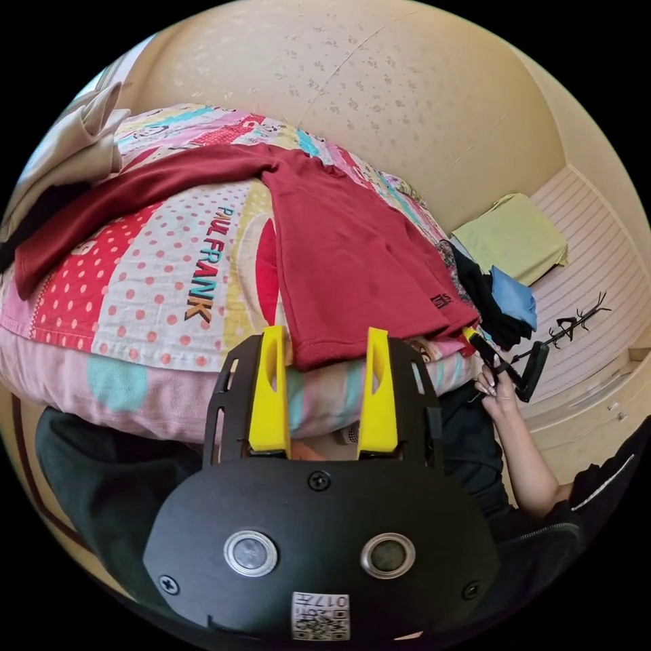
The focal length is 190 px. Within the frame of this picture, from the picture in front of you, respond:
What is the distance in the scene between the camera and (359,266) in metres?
0.279

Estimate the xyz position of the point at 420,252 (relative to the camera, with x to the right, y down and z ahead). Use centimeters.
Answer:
(27.0, -23.1, 49.0)

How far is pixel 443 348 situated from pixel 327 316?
239 millimetres

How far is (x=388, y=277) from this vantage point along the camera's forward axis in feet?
0.986

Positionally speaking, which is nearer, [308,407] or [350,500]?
[350,500]

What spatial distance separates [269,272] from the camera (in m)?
0.204

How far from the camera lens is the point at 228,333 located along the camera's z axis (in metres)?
0.151

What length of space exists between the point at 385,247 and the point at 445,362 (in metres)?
0.260

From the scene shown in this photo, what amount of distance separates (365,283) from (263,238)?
5.98 inches

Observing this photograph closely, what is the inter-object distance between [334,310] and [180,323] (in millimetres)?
155

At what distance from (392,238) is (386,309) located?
0.934 feet

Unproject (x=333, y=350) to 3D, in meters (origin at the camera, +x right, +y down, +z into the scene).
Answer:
(0.006, 0.017, 0.187)

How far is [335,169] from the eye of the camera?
0.522 meters

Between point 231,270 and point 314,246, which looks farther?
point 314,246

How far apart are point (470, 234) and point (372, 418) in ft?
8.694

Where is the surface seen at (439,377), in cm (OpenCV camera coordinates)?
(20.6, 8.2, 31.2)

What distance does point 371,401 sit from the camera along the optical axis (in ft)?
0.252

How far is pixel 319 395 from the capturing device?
0.193 meters

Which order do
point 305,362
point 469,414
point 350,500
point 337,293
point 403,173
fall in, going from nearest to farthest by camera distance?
point 350,500 → point 305,362 → point 337,293 → point 469,414 → point 403,173

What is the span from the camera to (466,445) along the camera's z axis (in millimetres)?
320

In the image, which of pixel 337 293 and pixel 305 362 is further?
pixel 337 293

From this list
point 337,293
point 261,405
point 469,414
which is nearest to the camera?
point 261,405

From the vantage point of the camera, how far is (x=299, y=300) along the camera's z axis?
197 millimetres
